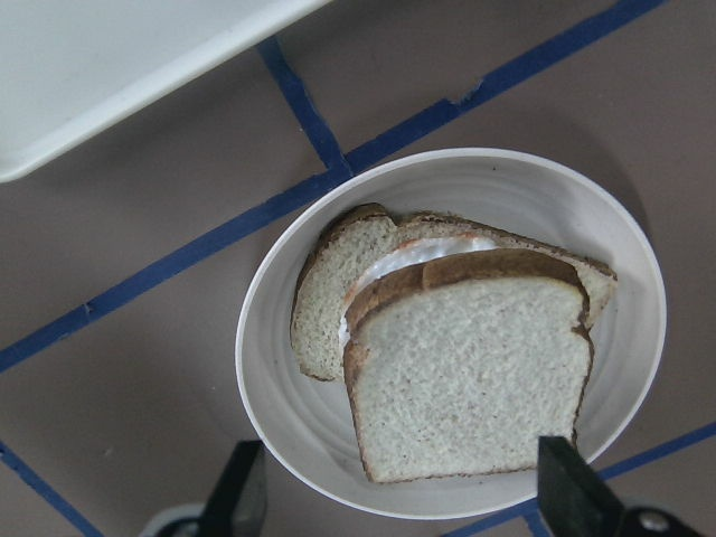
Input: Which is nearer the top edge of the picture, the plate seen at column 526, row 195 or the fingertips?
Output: The plate seen at column 526, row 195.
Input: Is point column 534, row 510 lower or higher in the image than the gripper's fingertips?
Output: Lower.
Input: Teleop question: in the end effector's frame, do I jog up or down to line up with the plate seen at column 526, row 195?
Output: Up.
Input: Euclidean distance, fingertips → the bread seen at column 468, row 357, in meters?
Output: 0.068 m.
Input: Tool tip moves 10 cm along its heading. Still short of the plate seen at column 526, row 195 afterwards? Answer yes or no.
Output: No.
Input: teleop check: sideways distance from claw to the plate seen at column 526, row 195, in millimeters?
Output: Right by 60 mm.
